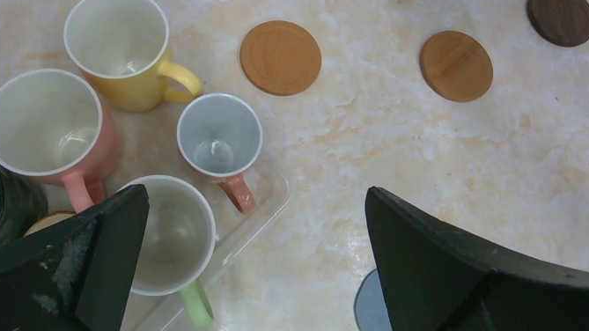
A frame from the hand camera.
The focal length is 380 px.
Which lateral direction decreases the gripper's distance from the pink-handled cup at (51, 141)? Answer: left
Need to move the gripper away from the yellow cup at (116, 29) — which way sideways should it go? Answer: right
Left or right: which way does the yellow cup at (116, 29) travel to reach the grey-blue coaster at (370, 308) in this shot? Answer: right
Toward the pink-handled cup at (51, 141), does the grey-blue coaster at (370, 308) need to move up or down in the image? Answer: up
